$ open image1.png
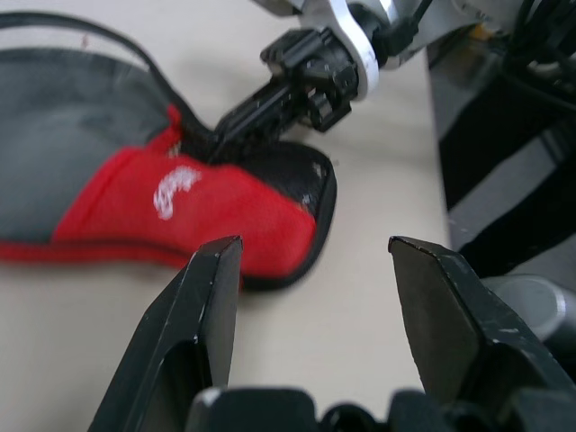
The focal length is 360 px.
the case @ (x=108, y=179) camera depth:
17.9 cm
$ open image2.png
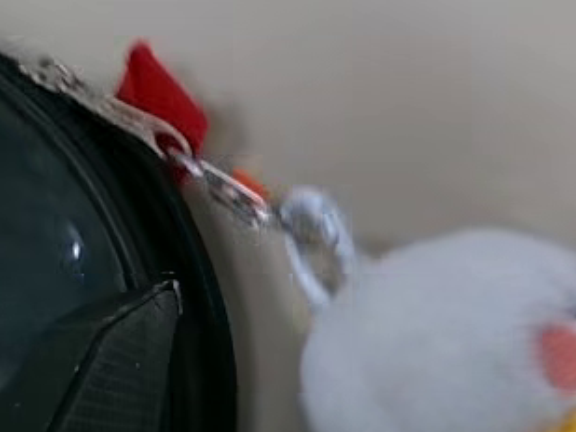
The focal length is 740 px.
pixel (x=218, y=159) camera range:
13.1 cm
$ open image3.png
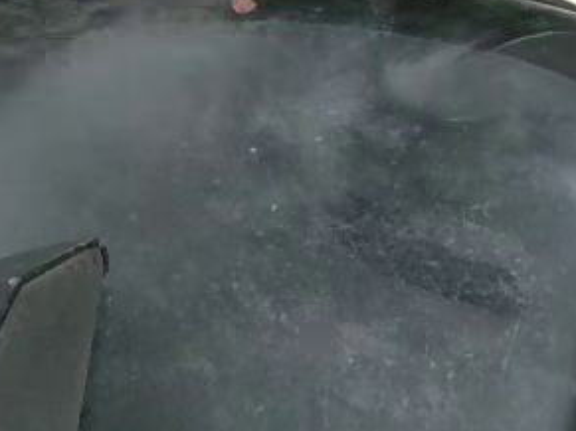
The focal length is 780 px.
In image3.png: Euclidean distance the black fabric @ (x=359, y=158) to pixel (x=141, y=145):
3.4 cm
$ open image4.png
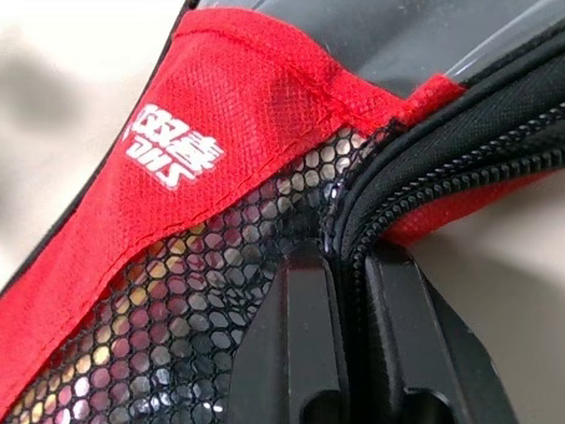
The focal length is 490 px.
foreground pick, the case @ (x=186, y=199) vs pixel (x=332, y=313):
pixel (x=332, y=313)
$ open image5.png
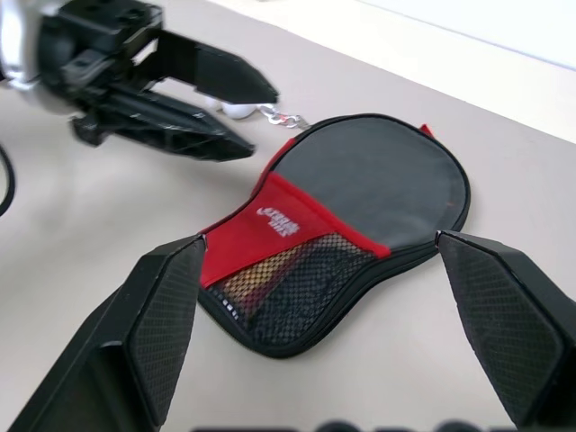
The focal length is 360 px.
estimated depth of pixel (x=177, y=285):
8.0 cm
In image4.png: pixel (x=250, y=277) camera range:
9.8 cm
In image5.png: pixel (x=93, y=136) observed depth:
19.4 cm
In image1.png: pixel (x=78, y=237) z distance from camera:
16.9 cm
